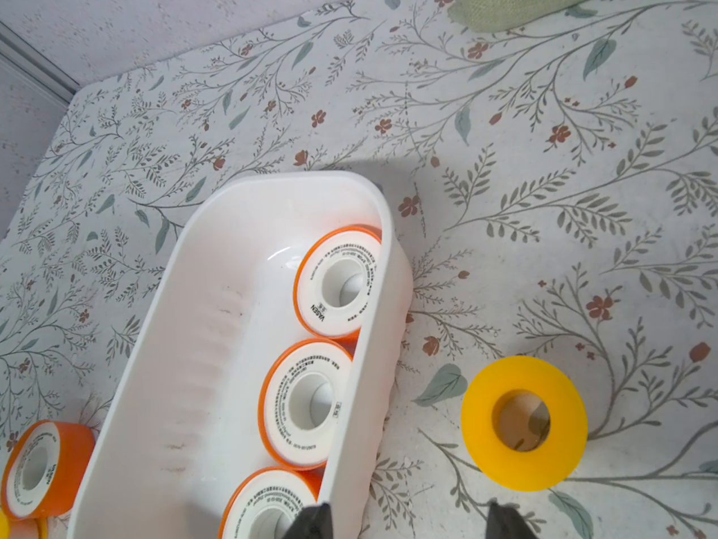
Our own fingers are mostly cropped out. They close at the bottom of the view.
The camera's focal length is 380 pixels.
The yellow spool @ (525, 423) is positioned to the gripper's right.
The yellow spool @ (525, 423) has a depth from the camera of 8.0 inches.
